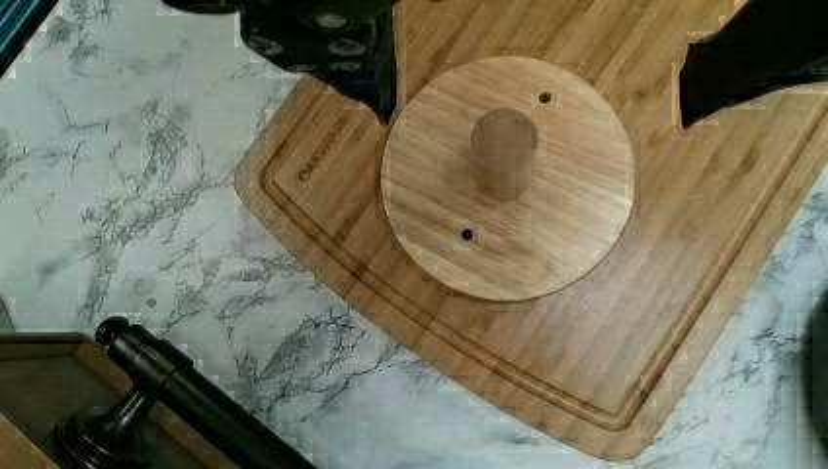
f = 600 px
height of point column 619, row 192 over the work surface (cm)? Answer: 4.4
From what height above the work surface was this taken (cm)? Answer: 38.0
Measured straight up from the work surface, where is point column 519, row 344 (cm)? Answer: 1.9
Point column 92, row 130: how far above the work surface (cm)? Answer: 0.0
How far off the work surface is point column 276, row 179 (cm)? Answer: 2.0
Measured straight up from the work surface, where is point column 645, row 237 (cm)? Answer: 1.9
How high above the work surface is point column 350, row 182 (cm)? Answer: 2.1
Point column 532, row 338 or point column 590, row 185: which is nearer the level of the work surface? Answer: point column 532, row 338
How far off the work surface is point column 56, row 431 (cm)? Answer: 9.8
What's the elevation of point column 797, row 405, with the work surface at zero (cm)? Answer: 0.0
